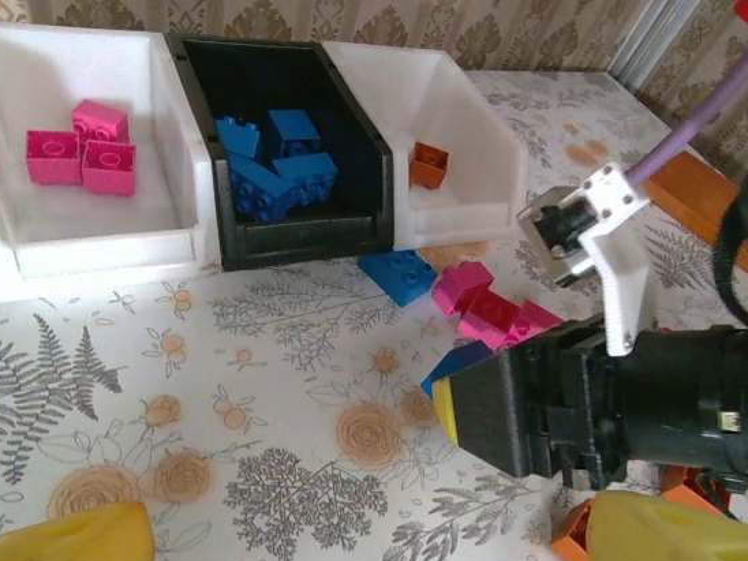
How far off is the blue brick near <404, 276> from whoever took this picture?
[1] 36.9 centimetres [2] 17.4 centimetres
1
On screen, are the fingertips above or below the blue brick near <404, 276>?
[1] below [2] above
1
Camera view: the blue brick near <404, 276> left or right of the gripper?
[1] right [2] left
1
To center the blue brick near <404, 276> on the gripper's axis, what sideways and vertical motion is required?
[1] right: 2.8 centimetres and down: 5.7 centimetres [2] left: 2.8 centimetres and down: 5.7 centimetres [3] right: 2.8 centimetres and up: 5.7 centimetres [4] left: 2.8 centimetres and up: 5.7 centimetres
1
